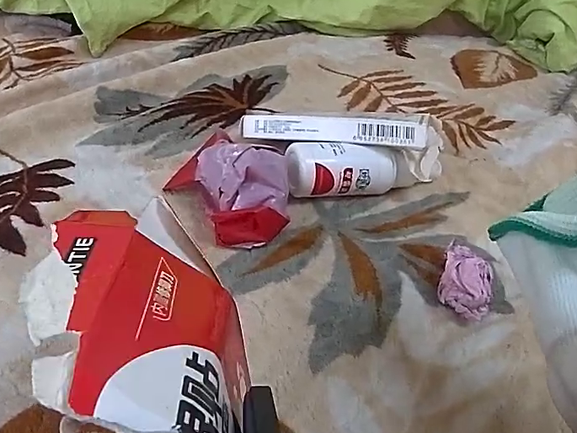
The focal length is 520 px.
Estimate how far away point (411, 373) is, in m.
0.197
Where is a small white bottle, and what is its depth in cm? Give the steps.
Pixel: (344, 172)
Edges: (350, 143), (352, 195)
Size in the image = √((352 - 350)² + (195 - 143)²) = 52 px
True size ≈ 2.9 cm
Distance = focal length × true size / size in the image = 520 × 2.9 / 52 = 29.0 cm
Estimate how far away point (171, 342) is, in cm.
10.3
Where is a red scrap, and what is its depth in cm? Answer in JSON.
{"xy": [243, 193], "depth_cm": 24.6}
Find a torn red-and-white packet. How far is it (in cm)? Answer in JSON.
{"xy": [151, 349], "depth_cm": 10.0}
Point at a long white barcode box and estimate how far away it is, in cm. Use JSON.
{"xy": [340, 127], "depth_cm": 27.9}
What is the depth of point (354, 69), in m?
0.441
